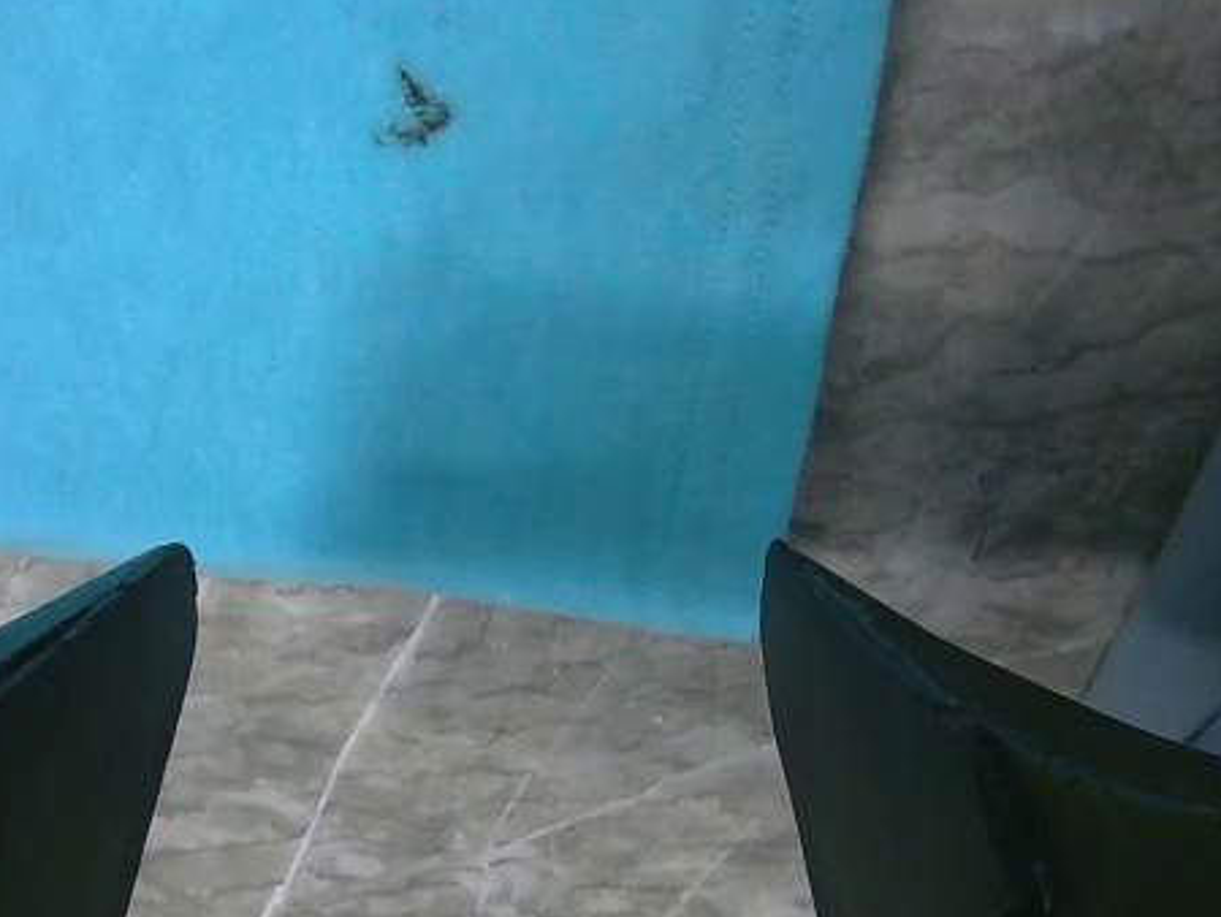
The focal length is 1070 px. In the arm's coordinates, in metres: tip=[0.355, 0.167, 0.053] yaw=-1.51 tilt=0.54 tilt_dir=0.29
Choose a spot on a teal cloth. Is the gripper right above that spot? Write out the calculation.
Teal cloth: pixel (340, 196)
Going straight down, the gripper lands at: (513, 469)
Error right in the image ≈ -0.027 m
Error up in the image ≈ 0.047 m
Image right, in the arm's axes = (cos(yaw), sin(yaw)) = (cos(-1.51), sin(-1.51)) = (0.061, -0.998)
Image up, in the arm's axes = (-sin(yaw), cos(yaw)) = (0.998, 0.061)
Move = error right * image right + error up * image up = -0.027 * (0.061, -0.998) + 0.047 * (0.998, 0.061) = (0.045, 0.030) m
Goal = tip + move = (0.355, 0.167) + (0.045, 0.030) = (0.400, 0.197) m
Length of the move = sqrt(0.045^2 + 0.030^2) = 0.054 m
Lined up (within 0.02 m)? 0.054 >= 0.02, so no
